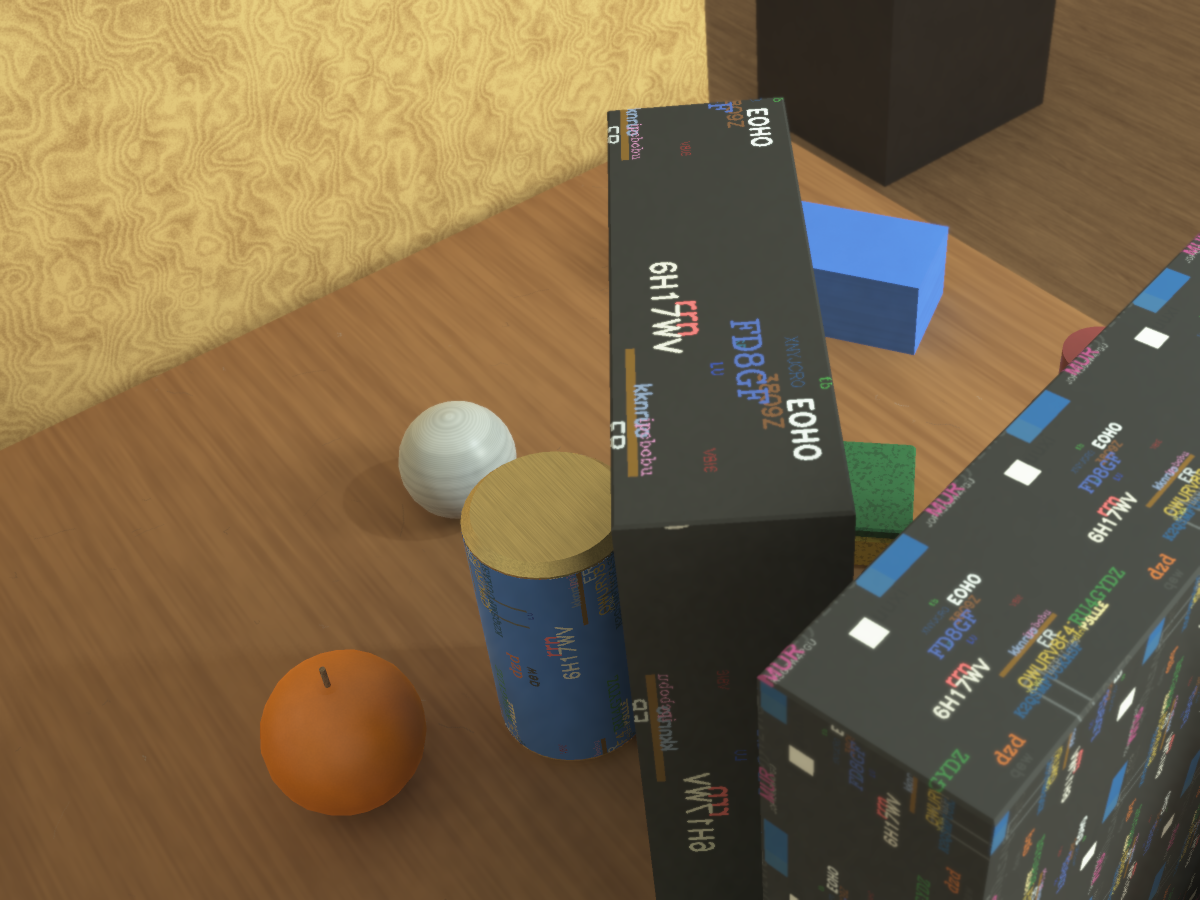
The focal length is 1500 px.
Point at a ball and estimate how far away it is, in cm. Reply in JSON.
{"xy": [452, 454], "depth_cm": 69.6}
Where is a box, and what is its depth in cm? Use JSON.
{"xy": [715, 464], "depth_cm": 36.1}
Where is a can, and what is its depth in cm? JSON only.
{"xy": [551, 603], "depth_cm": 55.3}
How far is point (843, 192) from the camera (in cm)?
90.7
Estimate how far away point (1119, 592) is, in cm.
29.8
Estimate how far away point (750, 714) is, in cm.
39.8
